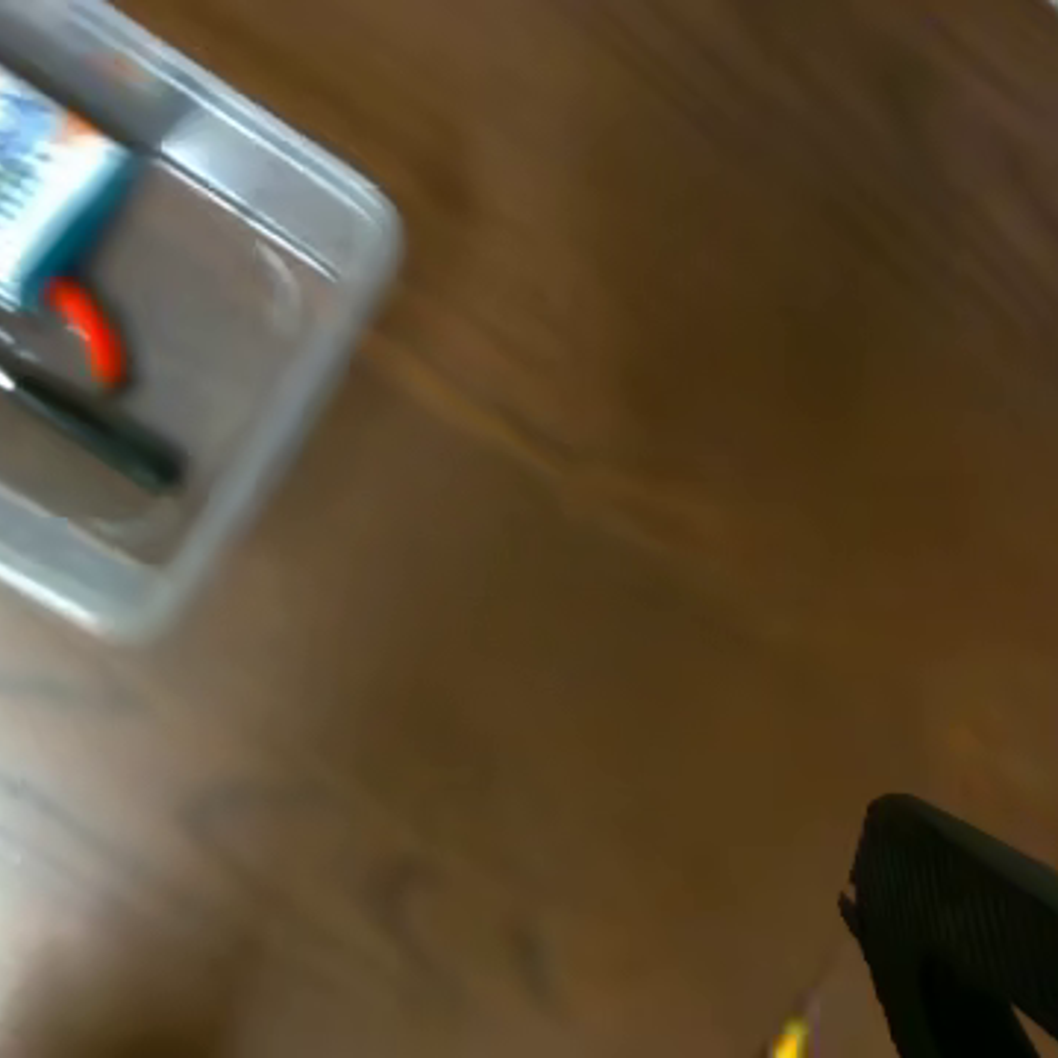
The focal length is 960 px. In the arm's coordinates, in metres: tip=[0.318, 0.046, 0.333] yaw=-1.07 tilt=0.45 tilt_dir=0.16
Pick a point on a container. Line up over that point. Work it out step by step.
Container: pixel (310, 295)
Going straight down, the gripper lands at: (267, 597)
Error right in the image ≈ 0.018 m
Error up in the image ≈ 0.139 m
Image right, in the arm's axes = (cos(yaw), sin(yaw)) = (cos(-1.07), sin(-1.07)) = (0.480, -0.877)
Image up, in the arm's axes = (-sin(yaw), cos(yaw)) = (0.877, 0.480)
Move = error right × image right + error up × image up = 0.018 × (0.480, -0.877) + 0.139 × (0.877, 0.480) = (0.131, 0.051) m
Goal = tip + move = (0.318, 0.046) + (0.131, 0.051) = (0.449, 0.097) m
Length of the move = √(0.131² + 0.051²) = 0.141 m
Lined up before moving (within 0.02 m)? 0.141 ≥ 0.02, so no
